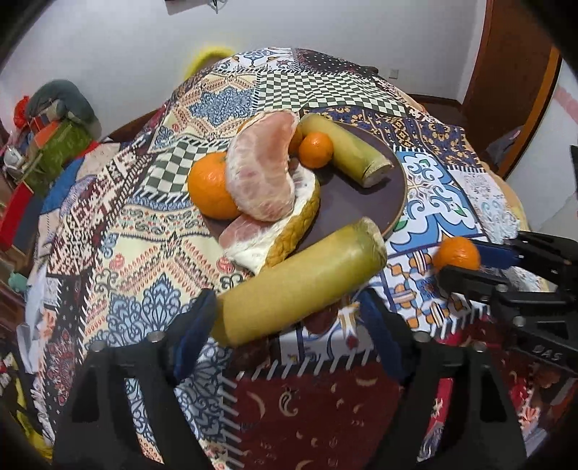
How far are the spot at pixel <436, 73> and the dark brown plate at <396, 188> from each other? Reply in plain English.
Approximately 202.0 cm.

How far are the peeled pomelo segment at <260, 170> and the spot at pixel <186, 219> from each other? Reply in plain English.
Approximately 9.6 cm.

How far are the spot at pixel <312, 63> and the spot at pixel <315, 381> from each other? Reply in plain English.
Approximately 58.8 cm.

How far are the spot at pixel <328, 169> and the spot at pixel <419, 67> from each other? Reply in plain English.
Approximately 185.1 cm.

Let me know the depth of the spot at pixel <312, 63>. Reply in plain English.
The spot at pixel <312, 63> sits about 41.9 cm away.

